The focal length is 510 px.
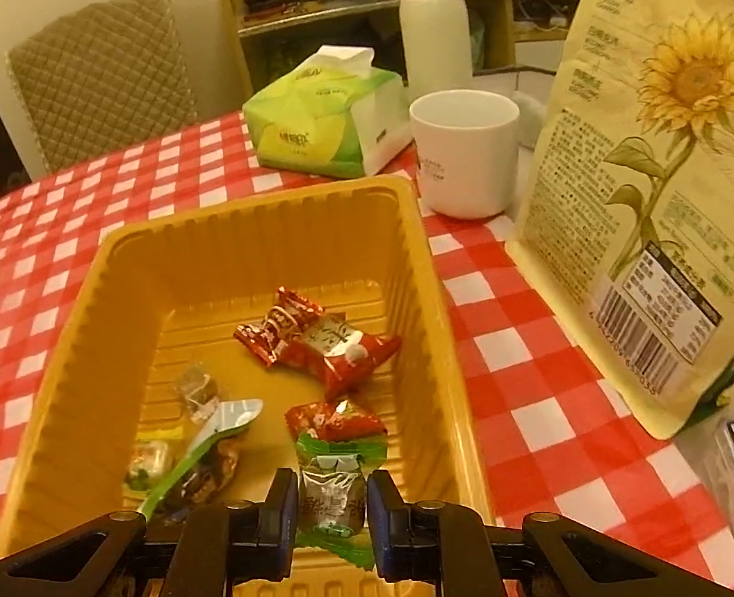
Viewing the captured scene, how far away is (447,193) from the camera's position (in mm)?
384

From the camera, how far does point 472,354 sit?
0.304 metres

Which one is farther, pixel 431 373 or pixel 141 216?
pixel 141 216

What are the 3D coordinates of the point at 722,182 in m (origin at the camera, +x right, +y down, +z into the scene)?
(0.165, -0.058, 0.196)

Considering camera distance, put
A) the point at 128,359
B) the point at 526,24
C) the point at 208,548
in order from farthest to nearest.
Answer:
the point at 526,24 > the point at 128,359 > the point at 208,548

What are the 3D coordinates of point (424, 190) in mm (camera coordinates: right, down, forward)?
(45, -85, 401)

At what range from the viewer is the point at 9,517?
7.09 inches

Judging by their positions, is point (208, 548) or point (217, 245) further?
point (217, 245)

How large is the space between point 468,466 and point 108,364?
0.223m

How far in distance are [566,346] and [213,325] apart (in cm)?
23.3

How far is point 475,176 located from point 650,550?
27.2 cm

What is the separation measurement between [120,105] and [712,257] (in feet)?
4.170

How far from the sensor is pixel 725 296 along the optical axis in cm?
19.7

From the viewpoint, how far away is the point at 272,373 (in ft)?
1.015

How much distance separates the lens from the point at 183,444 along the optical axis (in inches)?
10.75

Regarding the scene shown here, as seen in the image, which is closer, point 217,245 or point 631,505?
point 631,505

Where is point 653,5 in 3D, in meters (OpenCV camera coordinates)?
(0.156, -0.162, 0.217)

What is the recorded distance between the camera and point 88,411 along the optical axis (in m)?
0.255

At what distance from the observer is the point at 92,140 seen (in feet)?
3.724

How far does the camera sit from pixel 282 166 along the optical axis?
503 mm

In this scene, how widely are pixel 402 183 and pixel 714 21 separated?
21.6 cm

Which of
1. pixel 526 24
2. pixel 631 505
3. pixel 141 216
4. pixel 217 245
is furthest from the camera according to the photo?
pixel 526 24

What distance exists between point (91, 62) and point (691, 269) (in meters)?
1.279
